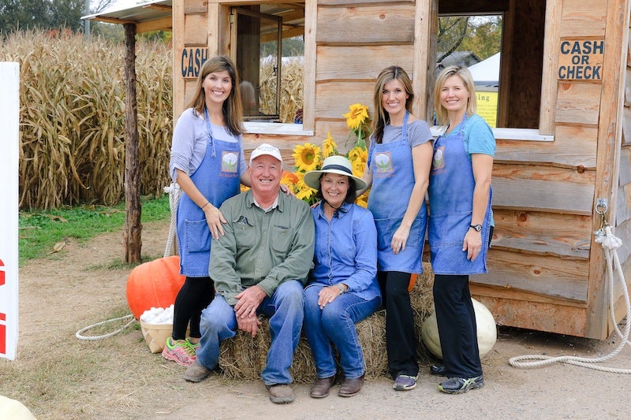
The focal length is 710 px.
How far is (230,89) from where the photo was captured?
14.1ft

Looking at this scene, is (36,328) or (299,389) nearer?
(299,389)

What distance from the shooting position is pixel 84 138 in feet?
34.7

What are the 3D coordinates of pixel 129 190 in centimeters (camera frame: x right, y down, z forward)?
(-202, -21, 774)

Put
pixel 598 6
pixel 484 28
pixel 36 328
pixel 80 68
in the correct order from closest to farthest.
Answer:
1. pixel 598 6
2. pixel 36 328
3. pixel 80 68
4. pixel 484 28

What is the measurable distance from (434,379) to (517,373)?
575mm

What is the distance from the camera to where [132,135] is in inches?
305

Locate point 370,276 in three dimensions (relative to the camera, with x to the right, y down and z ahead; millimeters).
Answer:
(310, 375, 4027)

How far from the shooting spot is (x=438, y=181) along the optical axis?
158 inches

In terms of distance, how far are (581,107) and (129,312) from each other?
3.76 m

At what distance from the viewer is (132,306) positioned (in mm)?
5129

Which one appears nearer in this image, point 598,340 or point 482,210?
point 482,210

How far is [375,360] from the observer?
166 inches

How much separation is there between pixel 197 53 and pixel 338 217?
7.43 ft

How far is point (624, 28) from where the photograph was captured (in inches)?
177

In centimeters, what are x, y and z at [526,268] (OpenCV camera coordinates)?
(146, 40, 491)

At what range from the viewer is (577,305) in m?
4.79

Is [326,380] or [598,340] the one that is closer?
[326,380]

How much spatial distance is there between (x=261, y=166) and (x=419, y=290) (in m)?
1.42

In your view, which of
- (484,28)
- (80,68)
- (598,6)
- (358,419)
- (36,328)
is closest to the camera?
(358,419)

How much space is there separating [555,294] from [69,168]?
790 centimetres

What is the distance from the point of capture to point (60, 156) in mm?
10211

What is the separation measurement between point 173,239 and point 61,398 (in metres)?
2.11
